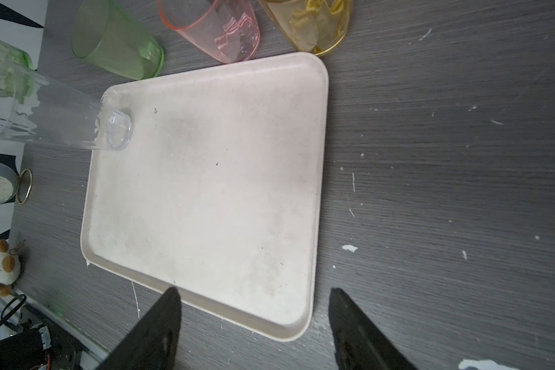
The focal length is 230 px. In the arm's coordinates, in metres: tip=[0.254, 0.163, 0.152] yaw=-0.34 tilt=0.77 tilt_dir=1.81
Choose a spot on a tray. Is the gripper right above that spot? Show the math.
Tray: at (212, 182)
Spot straight below the gripper: (329, 249)
Gap right in the picture ≈ -0.136 m
Gap up in the picture ≈ 0.066 m
Picture right, in the arm's axes = (cos(yaw), sin(yaw)) = (cos(-0.34), sin(-0.34)) = (0.943, -0.333)
Picture up, in the arm's axes = (-sin(yaw), cos(yaw)) = (0.333, 0.943)
Move = gap right × picture right + gap up × picture up = -0.136 × (0.943, -0.333) + 0.066 × (0.333, 0.943) = (-0.106, 0.108) m
Goal = tip + move = (0.254, 0.163) + (-0.106, 0.108) = (0.148, 0.271) m
Distance to move = √((-0.106)² + 0.108²) = 0.151 m
Lined up (within 0.02 m)? 0.151 ≥ 0.02, so no
